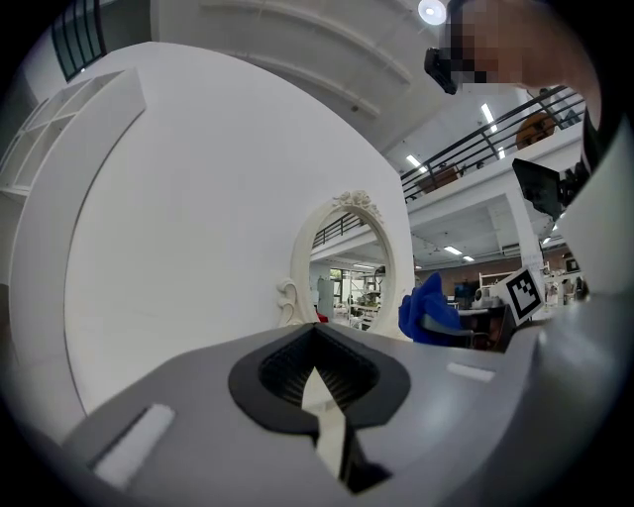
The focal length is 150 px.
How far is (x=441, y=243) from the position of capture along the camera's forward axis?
11.573ft

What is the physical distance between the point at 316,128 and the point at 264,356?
1.004 meters

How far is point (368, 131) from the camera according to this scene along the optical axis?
3894mm

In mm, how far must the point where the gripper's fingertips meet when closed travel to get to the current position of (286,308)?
373

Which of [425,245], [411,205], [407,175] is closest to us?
[411,205]

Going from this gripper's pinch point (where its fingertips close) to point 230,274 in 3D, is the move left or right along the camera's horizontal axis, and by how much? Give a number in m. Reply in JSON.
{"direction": "left", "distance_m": 0.267}

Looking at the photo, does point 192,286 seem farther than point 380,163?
No

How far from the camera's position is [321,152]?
2.252 ft

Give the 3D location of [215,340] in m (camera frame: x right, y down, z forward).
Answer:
(-0.298, 0.271, 0.370)

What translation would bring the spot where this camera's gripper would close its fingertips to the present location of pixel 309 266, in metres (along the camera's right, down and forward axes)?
(-0.021, -0.002, 0.386)

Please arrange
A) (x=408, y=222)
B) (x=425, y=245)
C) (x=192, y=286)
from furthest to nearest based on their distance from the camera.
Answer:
1. (x=425, y=245)
2. (x=408, y=222)
3. (x=192, y=286)

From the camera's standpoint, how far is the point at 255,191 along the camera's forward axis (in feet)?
1.662

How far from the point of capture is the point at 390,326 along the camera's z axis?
1.992 feet

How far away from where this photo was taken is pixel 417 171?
2837mm

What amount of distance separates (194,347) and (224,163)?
63.7 centimetres

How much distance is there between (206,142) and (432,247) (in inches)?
201.50

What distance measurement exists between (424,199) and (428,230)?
1066 millimetres

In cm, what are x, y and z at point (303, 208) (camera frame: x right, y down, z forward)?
(-3.9, -17.1, 58.1)

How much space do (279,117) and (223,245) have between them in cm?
72.1

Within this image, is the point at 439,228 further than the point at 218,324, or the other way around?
the point at 439,228

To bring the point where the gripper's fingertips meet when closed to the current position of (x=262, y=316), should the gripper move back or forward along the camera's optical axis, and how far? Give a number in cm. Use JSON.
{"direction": "forward", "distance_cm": 33.5}

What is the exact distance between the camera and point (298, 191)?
58.4 cm

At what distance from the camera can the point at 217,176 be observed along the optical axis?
1.491 feet

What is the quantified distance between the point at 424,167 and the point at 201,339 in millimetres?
4208

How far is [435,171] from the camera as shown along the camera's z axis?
7.633ft

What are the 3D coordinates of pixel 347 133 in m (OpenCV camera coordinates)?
(0.225, -0.791, 0.835)

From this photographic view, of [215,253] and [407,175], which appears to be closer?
[215,253]
